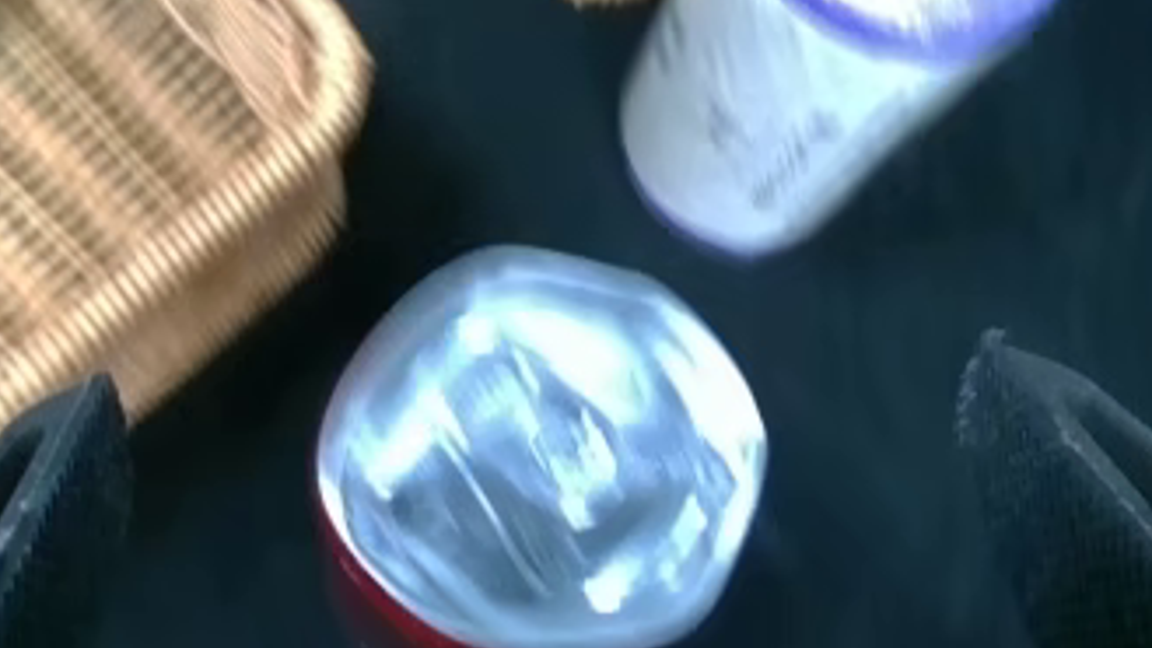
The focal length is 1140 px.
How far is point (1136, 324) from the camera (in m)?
0.32
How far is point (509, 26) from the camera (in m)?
0.32
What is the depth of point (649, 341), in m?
0.15
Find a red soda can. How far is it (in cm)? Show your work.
Location: (537, 464)
Opposite edges: (334, 390), (746, 527)
Span in the image = sqrt((746 - 334)^2 + (527 - 390)^2) = 434 px
Real span ≈ 5.6 cm
Distance from the camera = focal length * real span / span in the image = 1140 * 5.6 / 434 = 14.7 cm
